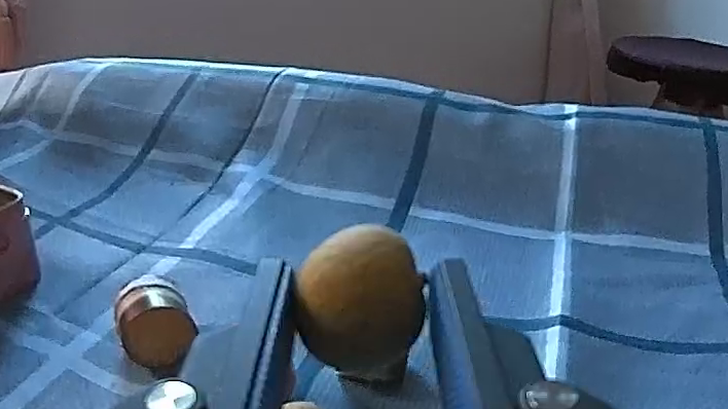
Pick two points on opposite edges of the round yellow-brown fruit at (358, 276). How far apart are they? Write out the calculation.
Actual span ~ 2.7 cm
Endpoints: (357, 225), (361, 372)
Apparent span = sqrt((361 - 357)**2 + (372 - 225)**2) = 147 px
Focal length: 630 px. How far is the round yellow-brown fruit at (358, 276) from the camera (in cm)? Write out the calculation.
Distance from the camera = focal length * actual span / apparent span = 630 * 2.7 / 147 = 11.6 cm
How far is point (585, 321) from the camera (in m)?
0.28
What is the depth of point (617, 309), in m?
0.29
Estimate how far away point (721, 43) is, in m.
2.19
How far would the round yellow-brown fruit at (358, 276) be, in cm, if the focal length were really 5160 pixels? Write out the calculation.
Distance from the camera = focal length * actual span / apparent span = 5160 * 2.7 / 147 = 94.8 cm
